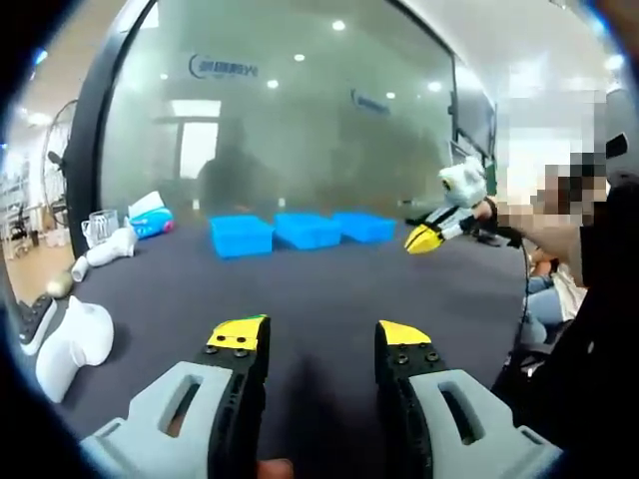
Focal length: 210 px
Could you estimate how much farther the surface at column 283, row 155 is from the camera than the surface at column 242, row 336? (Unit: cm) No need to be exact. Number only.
59
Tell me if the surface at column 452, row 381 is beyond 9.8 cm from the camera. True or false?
false
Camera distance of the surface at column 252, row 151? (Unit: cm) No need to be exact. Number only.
61
